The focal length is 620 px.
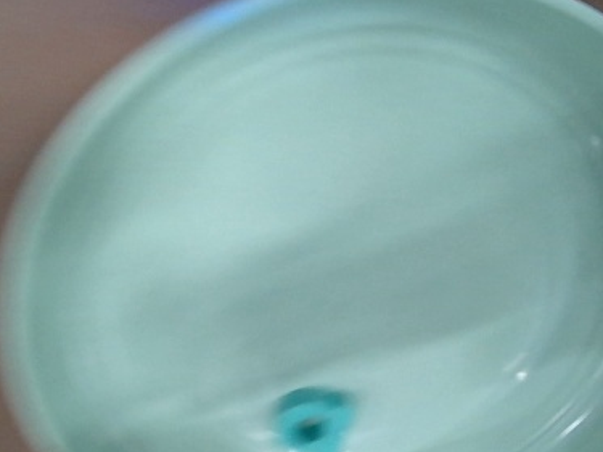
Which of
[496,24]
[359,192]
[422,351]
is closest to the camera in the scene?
[496,24]

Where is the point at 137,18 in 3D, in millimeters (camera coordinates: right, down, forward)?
(-40, -50, 156)

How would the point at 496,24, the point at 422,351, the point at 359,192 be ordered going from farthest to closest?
the point at 422,351
the point at 359,192
the point at 496,24

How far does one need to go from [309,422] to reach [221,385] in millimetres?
33

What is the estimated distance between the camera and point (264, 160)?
16.6 centimetres

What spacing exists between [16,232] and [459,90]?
12.7 cm

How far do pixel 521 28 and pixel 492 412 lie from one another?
12.8 cm

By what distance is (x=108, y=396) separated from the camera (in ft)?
0.605

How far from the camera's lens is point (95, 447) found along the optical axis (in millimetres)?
183

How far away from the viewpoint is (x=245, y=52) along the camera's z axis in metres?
0.148

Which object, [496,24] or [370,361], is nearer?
[496,24]

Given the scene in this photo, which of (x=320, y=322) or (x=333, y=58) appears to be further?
(x=320, y=322)

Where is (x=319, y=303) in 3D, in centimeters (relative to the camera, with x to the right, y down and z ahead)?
(0.5, 2.4, 18.8)

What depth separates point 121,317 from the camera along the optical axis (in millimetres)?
178

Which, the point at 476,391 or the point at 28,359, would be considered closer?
the point at 28,359

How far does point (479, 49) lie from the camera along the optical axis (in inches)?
6.07

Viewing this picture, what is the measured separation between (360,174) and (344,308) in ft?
0.141

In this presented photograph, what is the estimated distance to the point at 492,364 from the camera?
20.2 centimetres

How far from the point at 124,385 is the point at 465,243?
0.111m

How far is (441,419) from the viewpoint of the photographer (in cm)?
21.2

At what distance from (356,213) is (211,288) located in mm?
47

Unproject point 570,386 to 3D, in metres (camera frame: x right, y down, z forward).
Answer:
(0.090, 0.054, 0.204)

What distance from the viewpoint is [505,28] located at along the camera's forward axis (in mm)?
149
